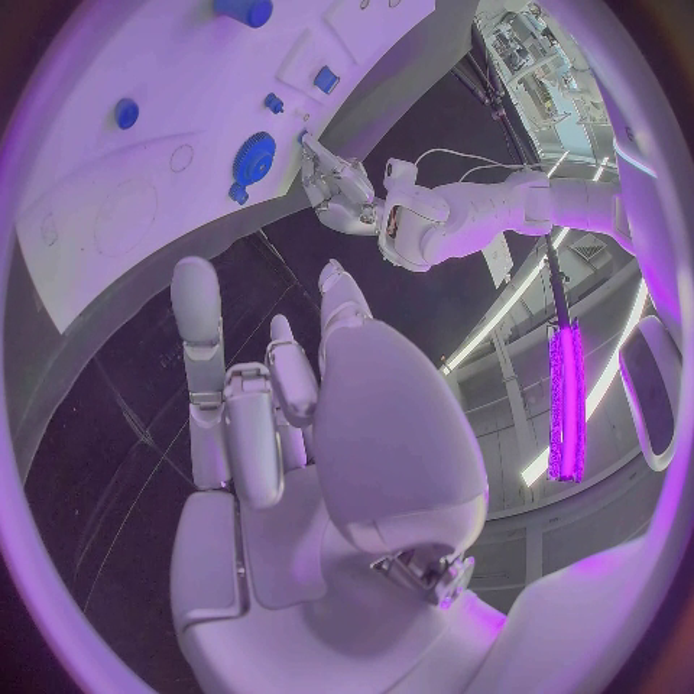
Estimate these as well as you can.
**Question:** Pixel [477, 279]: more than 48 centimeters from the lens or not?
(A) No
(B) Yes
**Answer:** B

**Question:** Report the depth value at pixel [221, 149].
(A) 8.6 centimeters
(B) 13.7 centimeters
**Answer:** B

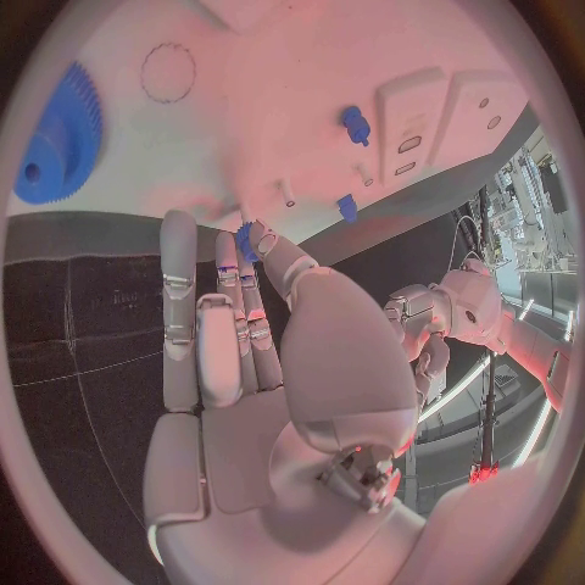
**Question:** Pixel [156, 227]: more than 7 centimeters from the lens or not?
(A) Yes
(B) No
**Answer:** A

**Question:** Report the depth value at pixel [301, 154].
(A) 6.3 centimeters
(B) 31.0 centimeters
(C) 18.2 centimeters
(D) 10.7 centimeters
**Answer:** D

